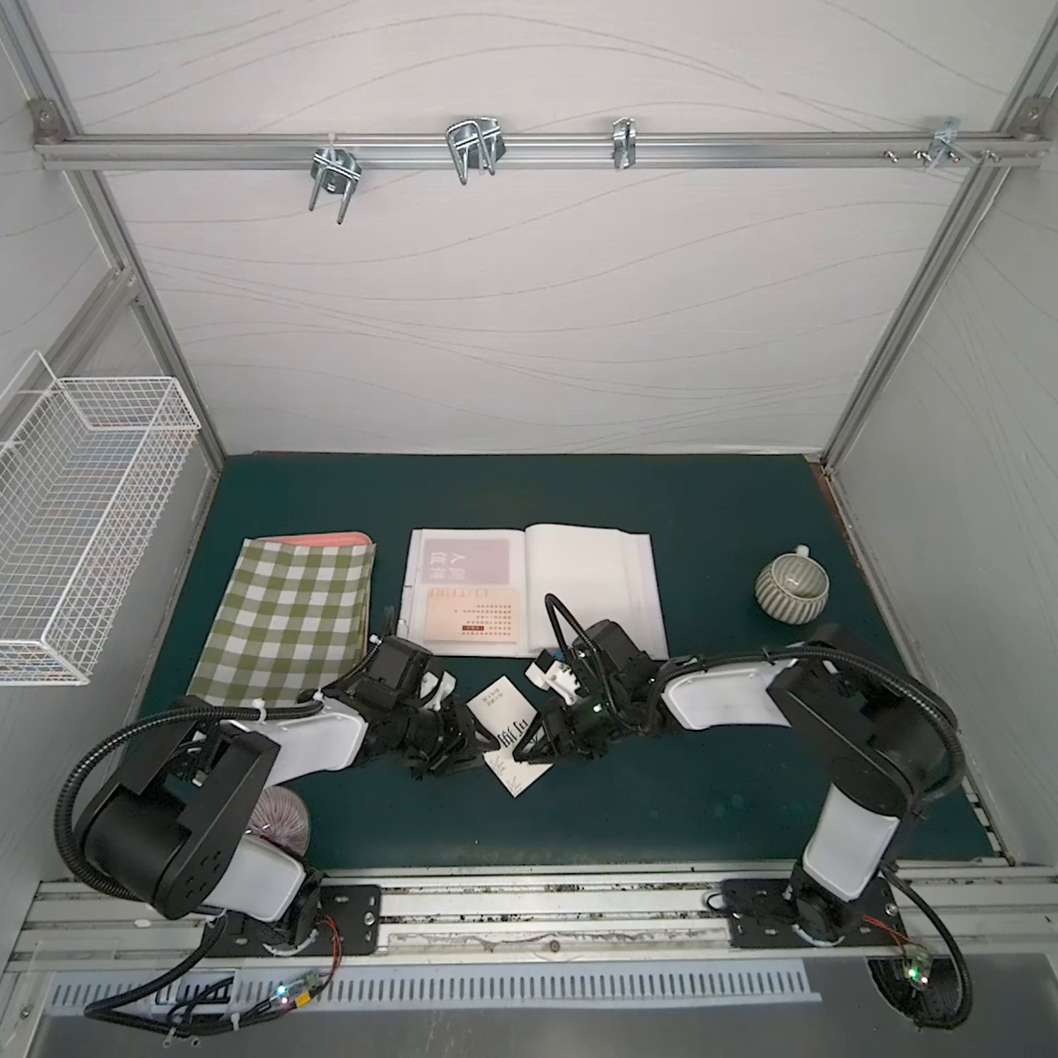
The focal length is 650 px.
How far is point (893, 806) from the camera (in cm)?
47.6
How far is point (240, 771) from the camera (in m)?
0.461
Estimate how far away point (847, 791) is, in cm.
50.6
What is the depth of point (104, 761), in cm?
43.6
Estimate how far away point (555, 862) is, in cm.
80.8
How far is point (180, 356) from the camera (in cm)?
106.8
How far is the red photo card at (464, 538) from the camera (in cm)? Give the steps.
Opposite edges: (421, 539), (507, 538)
True span ≈ 14.6 cm
Span in pixels = √((507 - 421)² + (539 - 538)²) = 86 px
Depth = focal length · true span / span in pixels = 650 · 14.6 / 86 = 110.3 cm
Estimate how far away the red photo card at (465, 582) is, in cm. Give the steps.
Opposite edges: (421, 581), (509, 584)
True span ≈ 14.3 cm
Span in pixels = √((509 - 421)² + (584 - 581)²) = 88 px
Depth = focal length · true span / span in pixels = 650 · 14.3 / 88 = 105.6 cm
